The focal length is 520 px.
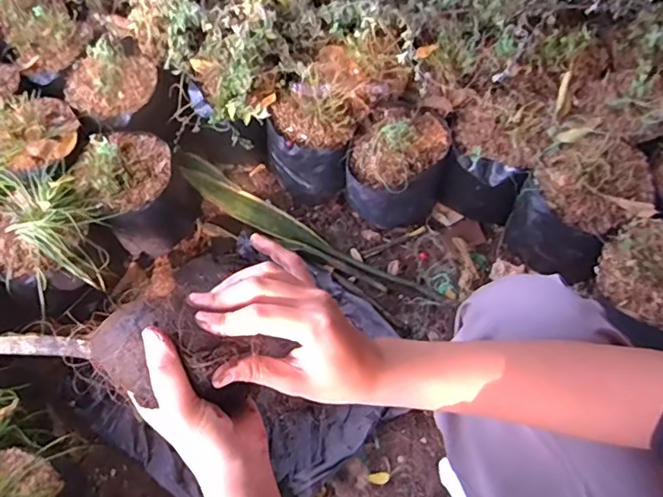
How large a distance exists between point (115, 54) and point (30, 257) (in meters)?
0.35

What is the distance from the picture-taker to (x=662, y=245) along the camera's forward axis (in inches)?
25.38

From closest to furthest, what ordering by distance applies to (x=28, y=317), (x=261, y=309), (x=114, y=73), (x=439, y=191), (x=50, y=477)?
(x=261, y=309) → (x=50, y=477) → (x=28, y=317) → (x=114, y=73) → (x=439, y=191)

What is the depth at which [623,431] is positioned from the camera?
349 mm

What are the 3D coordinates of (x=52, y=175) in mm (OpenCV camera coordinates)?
(-397, -103, 712)

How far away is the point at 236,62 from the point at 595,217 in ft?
1.72

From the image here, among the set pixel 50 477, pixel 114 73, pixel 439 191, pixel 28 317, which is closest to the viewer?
pixel 50 477

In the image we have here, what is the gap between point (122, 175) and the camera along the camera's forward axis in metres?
0.73

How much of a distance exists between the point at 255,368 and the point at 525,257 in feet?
1.96

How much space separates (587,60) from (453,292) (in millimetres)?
405

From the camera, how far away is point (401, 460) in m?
0.73

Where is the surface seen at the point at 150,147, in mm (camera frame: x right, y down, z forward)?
(-270, -150, 758)

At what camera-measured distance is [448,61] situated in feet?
2.62

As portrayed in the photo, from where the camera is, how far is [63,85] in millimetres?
807

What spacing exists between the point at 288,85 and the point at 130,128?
0.834ft

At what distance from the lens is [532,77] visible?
0.81 meters

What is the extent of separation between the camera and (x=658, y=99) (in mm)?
734

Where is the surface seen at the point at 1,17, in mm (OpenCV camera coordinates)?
(-593, -415, 896)

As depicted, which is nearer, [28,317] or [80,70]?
[28,317]

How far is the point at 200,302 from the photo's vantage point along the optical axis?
0.33 meters

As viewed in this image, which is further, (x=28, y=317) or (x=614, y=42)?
(x=614, y=42)

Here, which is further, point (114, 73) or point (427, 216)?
point (427, 216)
